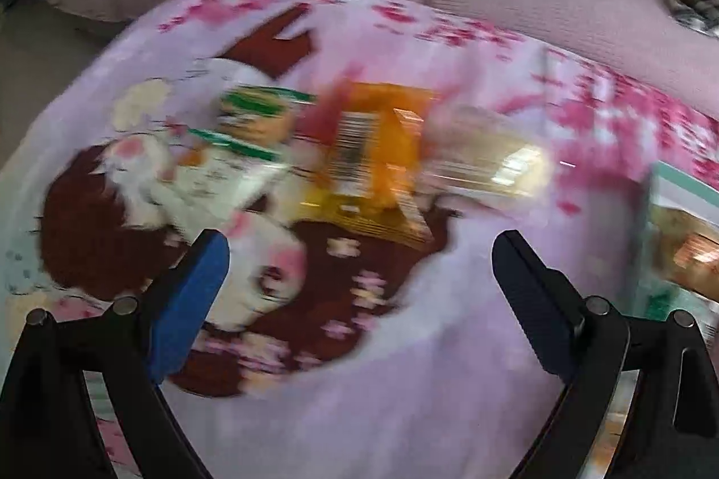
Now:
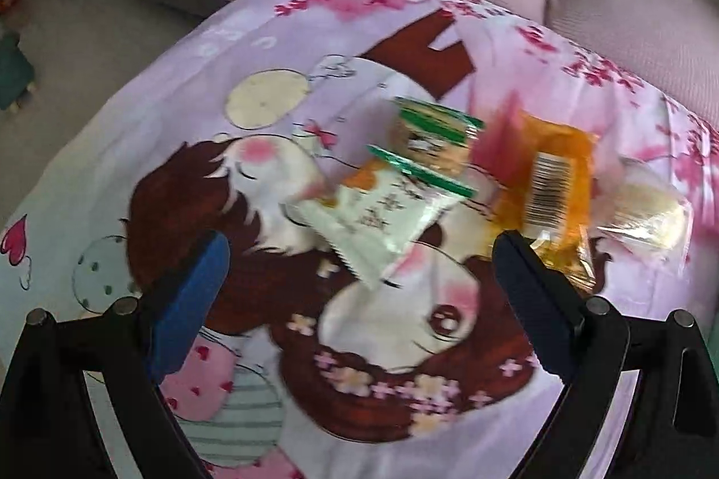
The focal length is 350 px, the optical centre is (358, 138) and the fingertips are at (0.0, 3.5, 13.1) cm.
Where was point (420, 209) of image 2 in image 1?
[239, 178]
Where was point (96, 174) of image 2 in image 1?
[21, 188]
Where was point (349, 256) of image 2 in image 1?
[187, 226]
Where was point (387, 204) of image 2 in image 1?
[214, 177]
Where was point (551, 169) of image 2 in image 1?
[356, 126]
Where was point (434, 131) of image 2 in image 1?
[248, 108]
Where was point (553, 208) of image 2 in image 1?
[355, 163]
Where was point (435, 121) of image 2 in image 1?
[254, 100]
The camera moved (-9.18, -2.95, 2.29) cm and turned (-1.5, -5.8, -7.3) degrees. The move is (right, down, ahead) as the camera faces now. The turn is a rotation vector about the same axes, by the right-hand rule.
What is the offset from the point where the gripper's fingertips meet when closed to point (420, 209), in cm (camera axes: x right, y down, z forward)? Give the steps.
Match in image 1: (239, 178)
Lens distortion: small
With the camera's turn undone = (239, 178) rotated by (1.5, 5.8, 7.3) degrees = (274, 155)
Shift in x = 274 - 420 = -146 px
Pixels from centre = 274 - 358 = -84 px
Depth = (focal length * move right - pixels from centre * move ahead) / shift = (350 * (-9.18) - (-84) * 2.29) / (-146) = (-3213 - (-192.36)) / (-146) = -3020.64 / (-146) = 20.7 cm
Right of the camera ≈ 3.8 cm
Down from the camera ≈ 4.3 cm
From the fingertips = (right, down, depth) - fingertips = (3.8, 4.3, 20.7) - (0.0, 3.5, 13.1) = (3.8, 0.8, 7.6) cm
Would closing now pinch that exact spot? no
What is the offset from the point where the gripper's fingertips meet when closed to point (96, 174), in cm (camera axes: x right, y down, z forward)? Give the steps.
Match in image 1: (21, 188)
Lens distortion: too large to triangulate
Depth by eye ≈ 22.6 cm
Right of the camera ≈ -21.4 cm
Down from the camera ≈ 3.0 cm
From the fingertips = (right, down, depth) - fingertips = (-21.4, 3.0, 22.6) - (0.0, 3.5, 13.1) = (-21.4, -0.5, 9.5) cm
Would closing now pinch that exact spot? no
